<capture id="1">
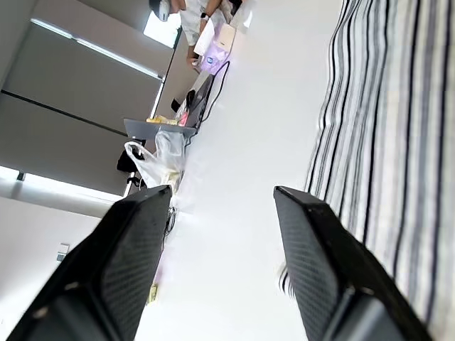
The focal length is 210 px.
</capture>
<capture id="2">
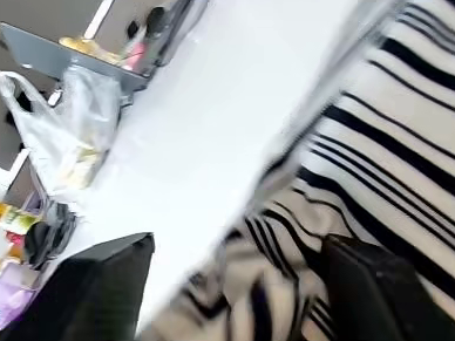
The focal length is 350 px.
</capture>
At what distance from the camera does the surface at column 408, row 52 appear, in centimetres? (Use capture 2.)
13.6 cm
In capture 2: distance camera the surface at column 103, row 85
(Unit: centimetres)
75.5 cm
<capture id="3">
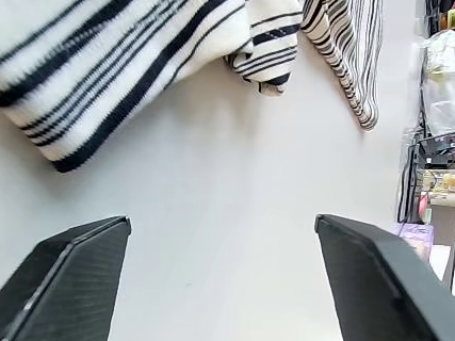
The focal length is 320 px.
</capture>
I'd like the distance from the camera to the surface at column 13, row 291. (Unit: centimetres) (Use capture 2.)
66.9 cm
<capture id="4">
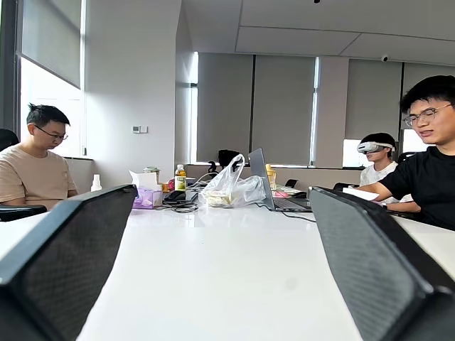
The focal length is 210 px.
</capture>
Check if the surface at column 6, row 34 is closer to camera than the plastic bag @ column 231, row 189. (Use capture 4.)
No
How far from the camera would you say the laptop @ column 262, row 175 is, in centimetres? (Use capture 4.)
88.2 cm
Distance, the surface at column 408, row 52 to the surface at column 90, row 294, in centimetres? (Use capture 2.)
13.4 cm
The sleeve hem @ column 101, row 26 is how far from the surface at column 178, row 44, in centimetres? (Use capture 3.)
2.4 cm
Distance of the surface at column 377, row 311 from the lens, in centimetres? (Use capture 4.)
5.4 cm
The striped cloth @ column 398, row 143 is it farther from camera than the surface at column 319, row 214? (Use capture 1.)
Yes
